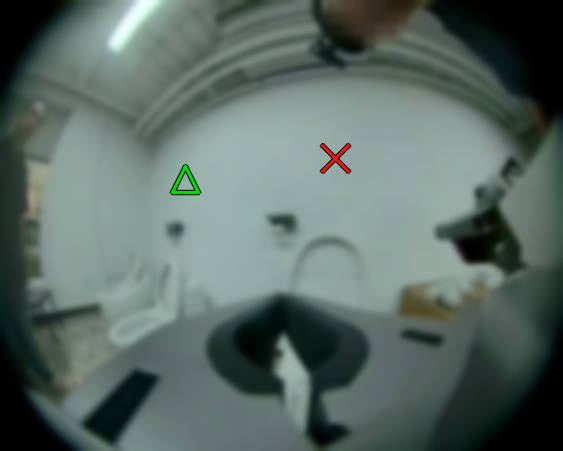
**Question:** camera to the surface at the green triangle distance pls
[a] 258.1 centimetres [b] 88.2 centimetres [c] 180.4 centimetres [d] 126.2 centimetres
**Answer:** [d] 126.2 centimetres

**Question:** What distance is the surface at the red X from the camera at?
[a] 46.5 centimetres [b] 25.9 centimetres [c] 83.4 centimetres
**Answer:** [c] 83.4 centimetres

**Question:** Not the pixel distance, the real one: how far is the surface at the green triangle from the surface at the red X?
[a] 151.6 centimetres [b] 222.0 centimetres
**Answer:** [a] 151.6 centimetres

